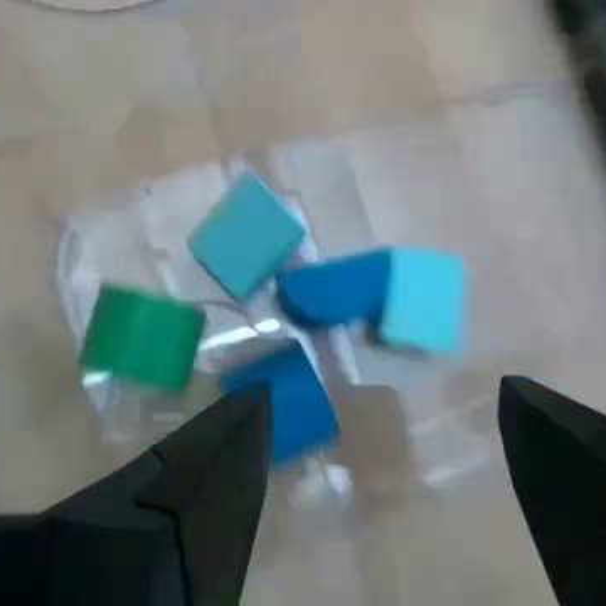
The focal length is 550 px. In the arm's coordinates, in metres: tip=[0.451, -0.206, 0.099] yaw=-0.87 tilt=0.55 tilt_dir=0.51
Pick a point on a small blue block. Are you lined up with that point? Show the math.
Small blue block: at (303, 414)
Spot straight below the gripper: (336, 403)
Offset right in the image ≈ -0.011 m
Offset up in the image ≈ -0.004 m
Image right, in the arm's axes = (cos(yaw), sin(yaw)) = (cos(-0.87), sin(-0.87)) = (0.645, -0.764)
Image up, in the arm's axes = (-sin(yaw), cos(yaw)) = (0.764, 0.645)
Move = offset right × image right + offset up × image up = -0.011 × (0.645, -0.764) + (-0.004) × (0.764, 0.645) = (-0.010, 0.006) m
Goal = tip + move = (0.451, -0.206) + (-0.010, 0.006) = (0.441, -0.200) m
Distance to move = √((-0.010)² + 0.006²) = 0.012 m
Lined up (within 0.02 m)? 0.012 < 0.02, so yes
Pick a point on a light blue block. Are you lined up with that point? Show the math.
Light blue block: at (248, 236)
Spot straight below the gripper: (336, 403)
Offset right in the image ≈ -0.032 m
Offset up in the image ≈ 0.057 m
Image right, in the arm's axes = (cos(yaw), sin(yaw)) = (cos(-0.87), sin(-0.87)) = (0.645, -0.764)
Image up, in the arm's axes = (-sin(yaw), cos(yaw)) = (0.764, 0.645)
Move = offset right × image right + offset up × image up = -0.032 × (0.645, -0.764) + 0.057 × (0.764, 0.645) = (0.023, 0.061) m
Goal = tip + move = (0.451, -0.206) + (0.023, 0.061) = (0.474, -0.145) m
Distance to move = √(0.023² + 0.061²) = 0.065 m
Lined up (within 0.02 m)? 0.065 ≥ 0.02, so no
